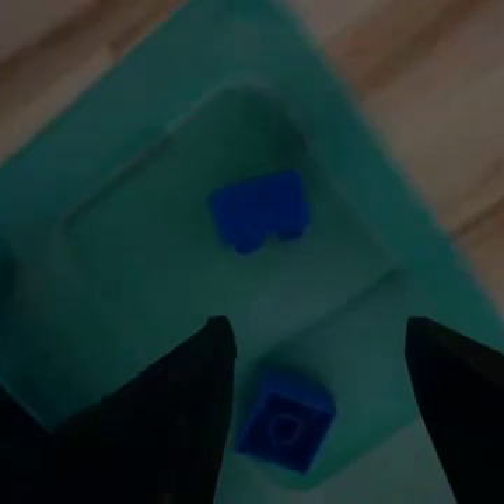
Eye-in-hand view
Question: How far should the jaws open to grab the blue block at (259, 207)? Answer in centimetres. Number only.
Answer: 2.2

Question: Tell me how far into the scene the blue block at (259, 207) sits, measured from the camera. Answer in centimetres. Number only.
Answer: 16.7

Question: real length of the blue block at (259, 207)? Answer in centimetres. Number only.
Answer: 3.4

